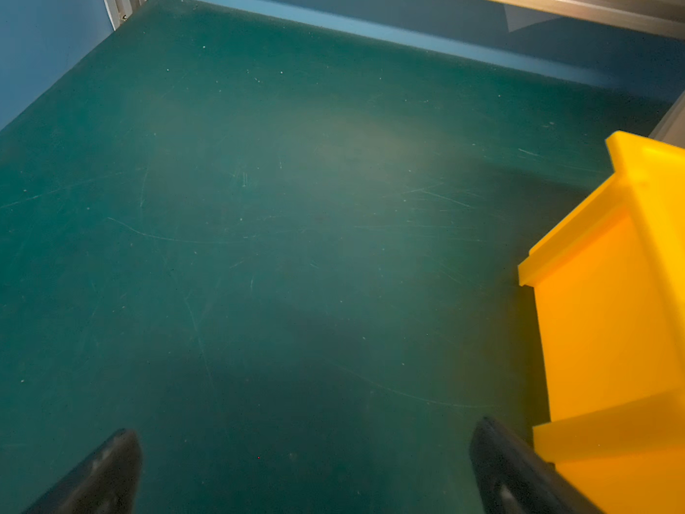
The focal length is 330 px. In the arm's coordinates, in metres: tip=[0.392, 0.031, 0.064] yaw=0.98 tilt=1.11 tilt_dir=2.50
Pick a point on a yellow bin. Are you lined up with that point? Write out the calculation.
Yellow bin: pixel (649, 309)
Going straight down, the gripper lands at: (284, 458)
Offset right in the picture ≈ 0.125 m
Offset up in the picture ≈ 0.037 m
Picture right, in the arm's axes = (cos(yaw), sin(yaw)) = (cos(0.98), sin(0.98)) = (0.557, 0.830)
Picture up, in the arm's axes = (-sin(yaw), cos(yaw)) = (-0.830, 0.557)
Move = offset right * picture right + offset up * picture up = 0.125 * (0.557, 0.830) + 0.037 * (-0.830, 0.557) = (0.039, 0.124) m
New position = tip + move = (0.392, 0.031) + (0.039, 0.124) = (0.431, 0.155) m
Length of the move = sqrt(0.039^2 + 0.124^2) = 0.130 m
Lined up (within 0.02 m)? 0.130 >= 0.02, so no
